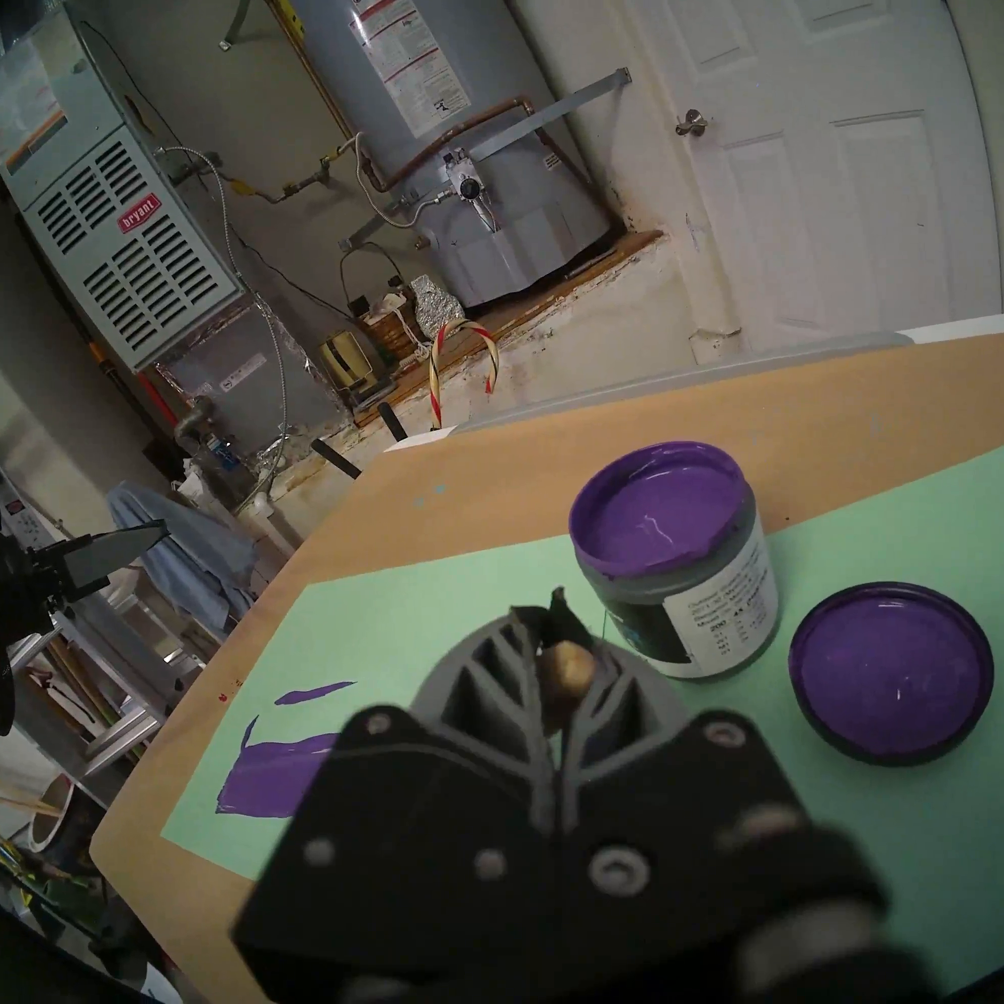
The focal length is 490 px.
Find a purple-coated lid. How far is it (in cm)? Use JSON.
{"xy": [889, 664], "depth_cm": 16.7}
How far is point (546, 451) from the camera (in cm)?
40.5
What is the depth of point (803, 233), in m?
1.129
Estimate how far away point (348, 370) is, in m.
1.486
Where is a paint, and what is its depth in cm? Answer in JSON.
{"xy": [668, 538], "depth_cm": 18.1}
